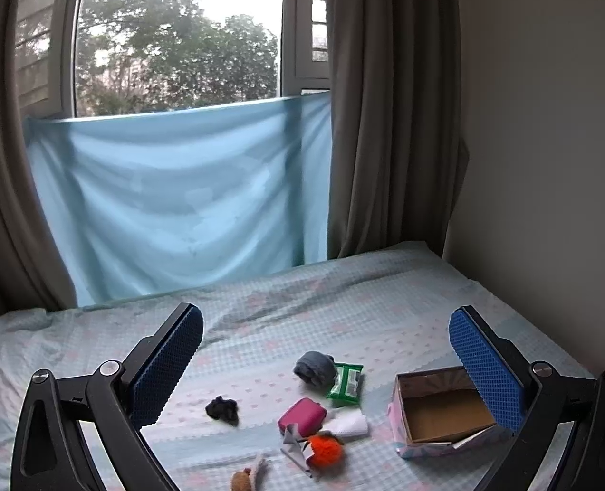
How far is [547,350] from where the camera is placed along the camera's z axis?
2.049 ft

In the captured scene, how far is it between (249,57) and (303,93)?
26.7cm

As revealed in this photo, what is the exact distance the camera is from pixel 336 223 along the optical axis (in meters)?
1.157

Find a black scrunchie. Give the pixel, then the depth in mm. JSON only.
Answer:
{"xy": [223, 409], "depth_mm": 577}

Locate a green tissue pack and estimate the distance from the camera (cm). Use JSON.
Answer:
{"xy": [347, 384], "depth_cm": 63.2}

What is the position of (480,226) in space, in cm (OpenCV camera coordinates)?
(72.6, -7.1, 104.0)

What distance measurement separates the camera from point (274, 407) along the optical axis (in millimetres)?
614

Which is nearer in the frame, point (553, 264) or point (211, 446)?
point (211, 446)

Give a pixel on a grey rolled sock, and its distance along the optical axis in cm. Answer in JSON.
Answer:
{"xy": [314, 368], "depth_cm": 64.1}

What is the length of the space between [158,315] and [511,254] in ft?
4.204

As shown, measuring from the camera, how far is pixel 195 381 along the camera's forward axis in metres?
0.670

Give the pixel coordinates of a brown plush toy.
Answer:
(245, 484)

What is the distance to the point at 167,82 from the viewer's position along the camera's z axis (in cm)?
87.7

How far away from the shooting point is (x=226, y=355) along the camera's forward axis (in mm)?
752

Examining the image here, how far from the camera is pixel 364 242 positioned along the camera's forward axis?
1.174 meters

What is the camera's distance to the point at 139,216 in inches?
40.06

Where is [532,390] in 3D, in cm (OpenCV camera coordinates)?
(6.7, 4.6, 5.9)

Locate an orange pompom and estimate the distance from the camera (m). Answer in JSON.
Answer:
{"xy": [325, 451], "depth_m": 0.465}

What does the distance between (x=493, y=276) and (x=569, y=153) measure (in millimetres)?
587

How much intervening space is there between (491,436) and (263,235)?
1.084 meters

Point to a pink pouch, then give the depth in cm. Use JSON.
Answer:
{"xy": [302, 416], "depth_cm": 55.8}

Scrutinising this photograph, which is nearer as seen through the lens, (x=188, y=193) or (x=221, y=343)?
(x=221, y=343)

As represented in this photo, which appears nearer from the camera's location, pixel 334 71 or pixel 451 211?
pixel 334 71
